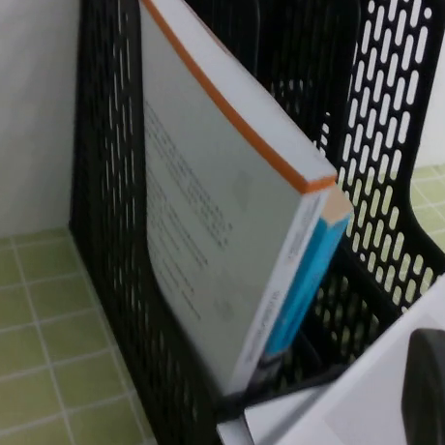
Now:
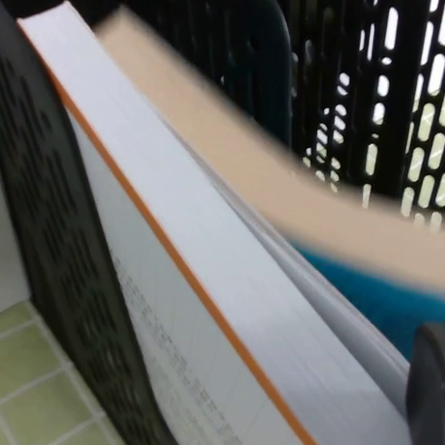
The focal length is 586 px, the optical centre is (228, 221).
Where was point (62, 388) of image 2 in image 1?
[76, 284]
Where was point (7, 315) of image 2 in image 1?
[50, 232]
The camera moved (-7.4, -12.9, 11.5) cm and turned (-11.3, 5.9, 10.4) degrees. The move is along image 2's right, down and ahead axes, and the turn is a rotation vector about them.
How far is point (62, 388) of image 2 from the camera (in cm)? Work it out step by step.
Same point in image 1: (76, 284)
Lens distortion: small
Corrected for the turn = (76, 284) rotated by (11.3, -5.9, -10.4) degrees = (15, 201)
Parallax in y = 201 - 388 = -187 px
Pixels from centre = 201 - 221 = -20 px
Depth = (focal length * move down - pixels from centre * move ahead) / parallax = (586 * (-12.9) - (-20) * 11.5) / (-187) = (-7559.4 - (-230)) / (-187) = -7329.4 / (-187) = 39.2 cm
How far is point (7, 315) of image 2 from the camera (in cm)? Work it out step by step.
Same point in image 1: (50, 232)
Lens distortion: small
Corrected for the turn = (50, 232) rotated by (11.3, -5.9, -10.4) degrees = (-26, 154)
Parallax in y = 154 - 315 = -161 px
Pixels from centre = 154 - 221 = -67 px
Depth = (focal length * move down - pixels from centre * move ahead) / parallax = (586 * (-12.9) - (-67) * 11.5) / (-161) = (-7559.4 - (-770.5)) / (-161) = -6788.9 / (-161) = 42.2 cm
